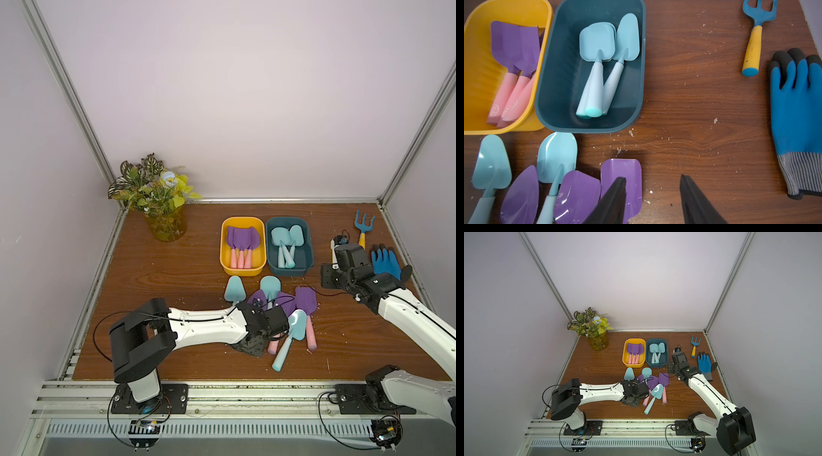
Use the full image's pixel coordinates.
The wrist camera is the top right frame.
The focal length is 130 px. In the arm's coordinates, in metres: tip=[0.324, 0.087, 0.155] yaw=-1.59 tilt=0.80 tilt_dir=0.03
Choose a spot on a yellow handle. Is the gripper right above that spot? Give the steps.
Yellow handle: pixel (752, 50)
Spot straight below the gripper: (654, 170)
Offset right in the image ≈ 0.197 m
Offset up in the image ≈ 0.211 m
Image right, in the arm's axes = (cos(yaw), sin(yaw)) = (cos(-1.59), sin(-1.59)) = (-0.019, -1.000)
Image up, in the arm's axes = (-sin(yaw), cos(yaw)) = (1.000, -0.019)
Move = offset right · image right + offset up · image up = 0.197 · (-0.019, -1.000) + 0.211 · (1.000, -0.019) = (0.207, -0.201) m
New position = tip + move = (0.324, 0.087) + (0.207, -0.201) = (0.531, -0.114) m
Distance to move = √(0.207² + (-0.201)²) = 0.289 m
Lined up (within 0.02 m)? 0.289 ≥ 0.02, so no
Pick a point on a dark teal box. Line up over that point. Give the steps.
Dark teal box: pixel (557, 87)
Spot straight below the gripper: (654, 170)
Offset right in the image ≈ -0.174 m
Offset up in the image ≈ 0.129 m
Image right, in the arm's axes = (cos(yaw), sin(yaw)) = (cos(-1.59), sin(-1.59)) = (-0.019, -1.000)
Image up, in the arm's axes = (-sin(yaw), cos(yaw)) = (1.000, -0.019)
Move = offset right · image right + offset up · image up = -0.174 · (-0.019, -1.000) + 0.129 · (1.000, -0.019) = (0.132, 0.172) m
New position = tip + move = (0.324, 0.087) + (0.132, 0.172) = (0.456, 0.259) m
Distance to move = √(0.132² + 0.172²) = 0.217 m
Already lined up (within 0.02 m)? 0.217 ≥ 0.02, so no
